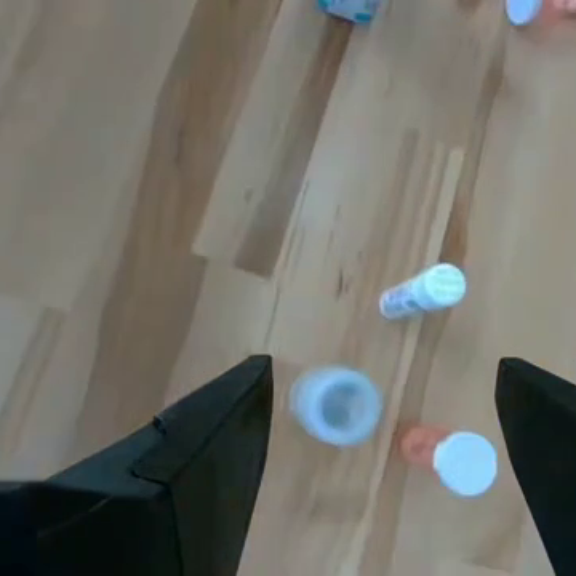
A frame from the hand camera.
(1) To centre the white-capped bottle near x=431, y=293 in the frame, would a left or right pan of the camera help?
Solution: right
(2) To centre the white-capped bottle near x=431, y=293 in the next shot, should the wrist yaw left or right?
Solution: right
